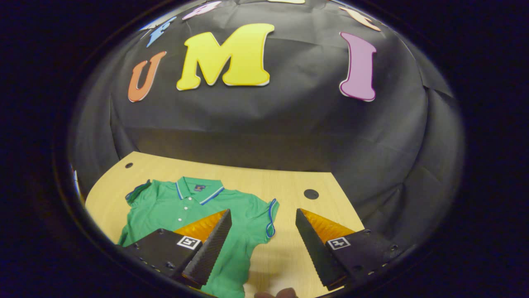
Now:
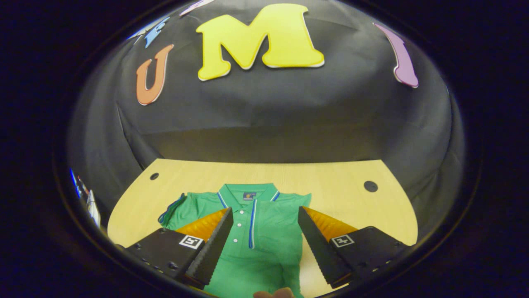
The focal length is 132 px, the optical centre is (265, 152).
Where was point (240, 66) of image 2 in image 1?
[207, 82]
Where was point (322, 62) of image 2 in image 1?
[267, 81]
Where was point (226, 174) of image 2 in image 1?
[186, 169]
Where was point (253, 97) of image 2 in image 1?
[211, 108]
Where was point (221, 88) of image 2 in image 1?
[191, 98]
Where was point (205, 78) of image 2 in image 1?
[181, 89]
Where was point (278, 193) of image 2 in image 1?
[223, 188]
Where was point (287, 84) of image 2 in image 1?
[238, 99]
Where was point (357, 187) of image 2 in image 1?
[297, 193]
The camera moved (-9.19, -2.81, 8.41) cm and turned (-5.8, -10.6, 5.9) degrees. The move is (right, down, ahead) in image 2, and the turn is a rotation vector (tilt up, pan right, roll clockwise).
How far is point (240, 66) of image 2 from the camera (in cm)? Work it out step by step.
Match in image 1: (207, 82)
Lens distortion: too large to triangulate
Depth by eye ≈ 27.5 cm
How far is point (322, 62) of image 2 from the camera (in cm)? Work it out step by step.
Match in image 1: (267, 81)
Lens distortion: too large to triangulate
Depth by eye ≈ 22.6 cm
